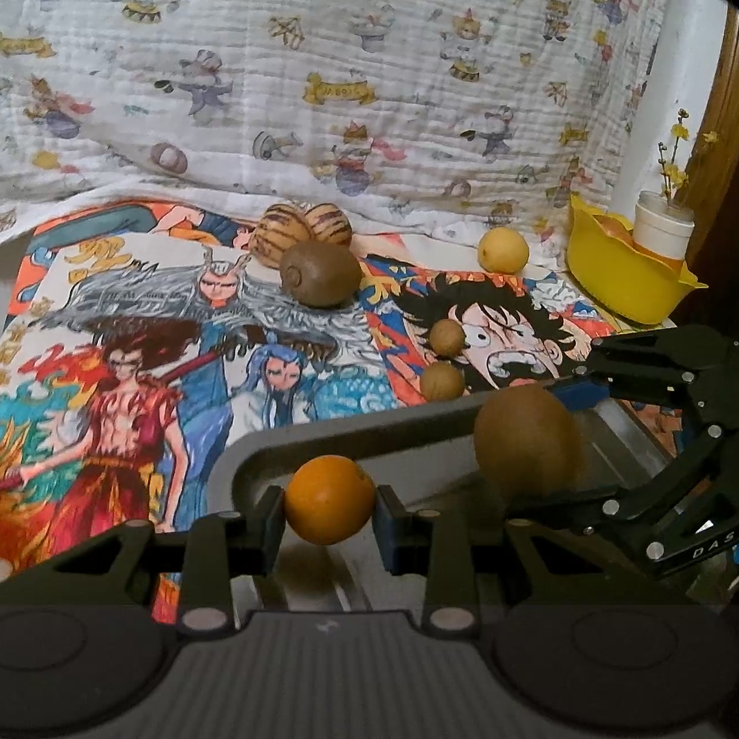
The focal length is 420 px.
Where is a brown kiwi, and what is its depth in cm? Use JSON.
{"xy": [319, 275], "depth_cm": 28.6}
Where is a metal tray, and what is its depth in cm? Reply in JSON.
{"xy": [417, 450], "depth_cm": 22.9}
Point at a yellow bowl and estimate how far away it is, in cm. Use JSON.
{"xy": [635, 286], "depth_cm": 38.7}
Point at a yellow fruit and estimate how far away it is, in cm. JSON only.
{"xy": [502, 252], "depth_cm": 40.6}
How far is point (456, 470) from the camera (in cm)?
22.4
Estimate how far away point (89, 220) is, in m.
0.313
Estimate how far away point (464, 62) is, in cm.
31.0
